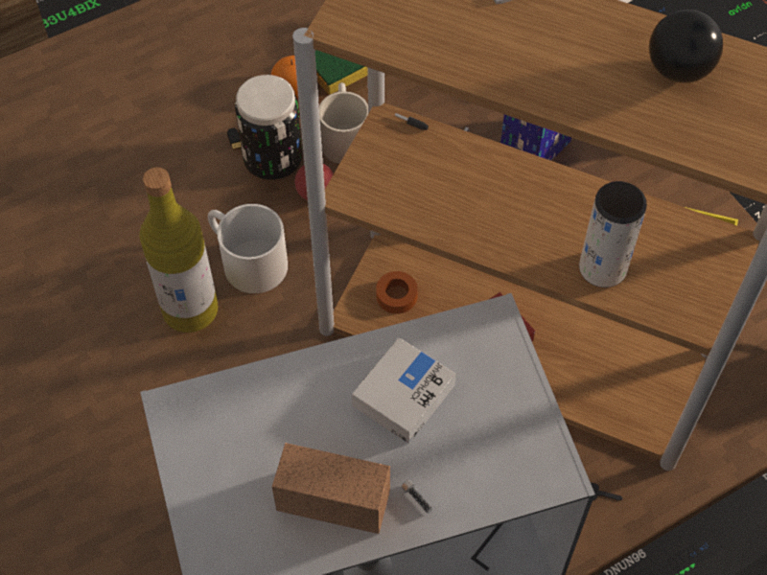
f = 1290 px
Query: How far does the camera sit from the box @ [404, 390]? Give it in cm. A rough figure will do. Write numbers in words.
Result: One hundred thirty-three centimetres.
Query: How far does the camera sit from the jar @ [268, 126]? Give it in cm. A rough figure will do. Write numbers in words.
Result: One hundred seventy-five centimetres.
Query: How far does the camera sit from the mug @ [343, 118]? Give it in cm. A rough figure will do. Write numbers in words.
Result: One hundred eighty-nine centimetres.
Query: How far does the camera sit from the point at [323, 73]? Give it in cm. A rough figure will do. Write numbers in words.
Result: One hundred ninety-two centimetres.
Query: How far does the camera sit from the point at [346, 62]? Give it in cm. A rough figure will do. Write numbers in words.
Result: One hundred ninety-three centimetres.
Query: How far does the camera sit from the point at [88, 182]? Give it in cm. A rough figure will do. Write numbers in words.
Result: One hundred eighty-five centimetres.
